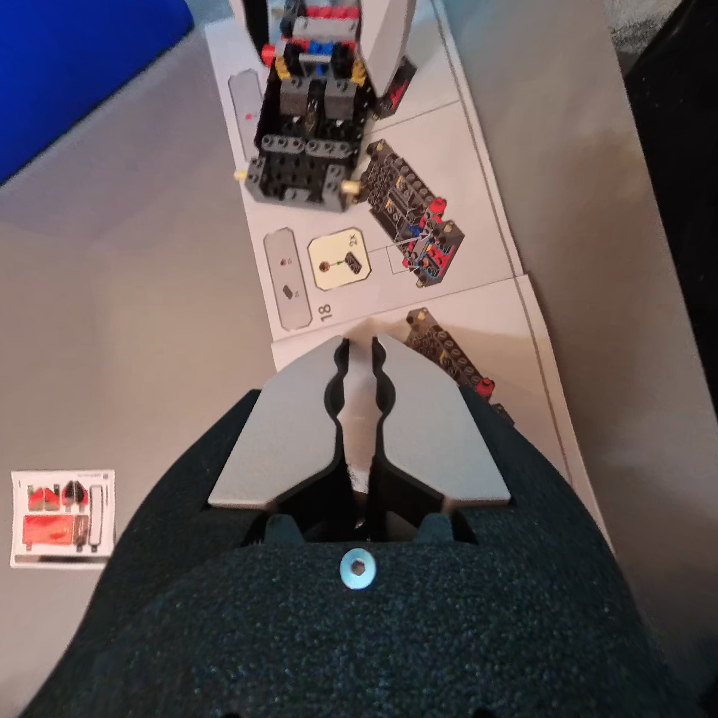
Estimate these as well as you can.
Question: camera to the grey table at 116,310 distance pls
Answer: about 6.8 inches

Question: Is the camera more than 2 inches away from the chassis at 310,128? Reply YES or NO.
Answer: YES

Question: What's the camera's distance to the small sticker sheet at 62,516?
Answer: about 6.7 inches

Question: Tell me the distance from the camera to the booklet at 466,163.
Answer: about 5.9 inches

Question: Not the pixel distance, the real one: how far is the blue bin at 77,58 from the grey table at 116,310?
Answer: about 5.2 inches

Question: I want to know how far pixel 98,332 is from the camera.
Answer: about 6.9 inches

Question: How long would a straight line from the small sticker sheet at 62,516 to the booklet at 466,163 be?
Answer: about 11.4 inches

Question: Is pixel 287,408 set back farther from the camera than pixel 46,309? Reply YES or NO.
Answer: NO

